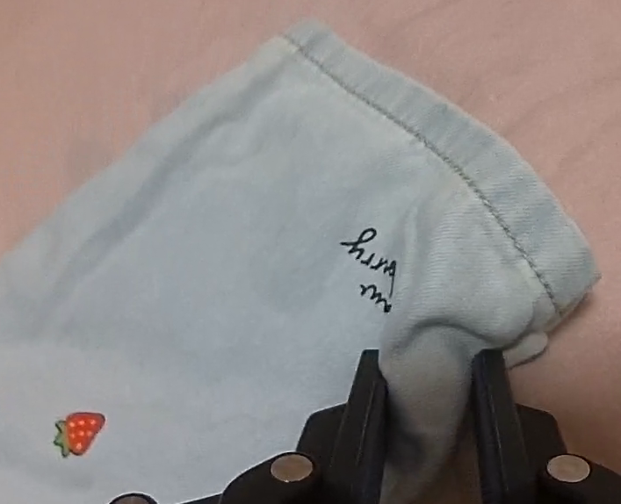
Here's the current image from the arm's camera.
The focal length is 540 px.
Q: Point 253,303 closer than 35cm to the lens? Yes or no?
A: yes
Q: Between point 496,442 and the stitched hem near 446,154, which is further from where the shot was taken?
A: the stitched hem near 446,154
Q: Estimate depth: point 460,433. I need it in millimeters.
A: 117mm
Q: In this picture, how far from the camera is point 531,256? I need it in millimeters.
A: 118mm
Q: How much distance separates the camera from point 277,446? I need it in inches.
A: 5.1in
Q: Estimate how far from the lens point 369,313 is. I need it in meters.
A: 0.134m
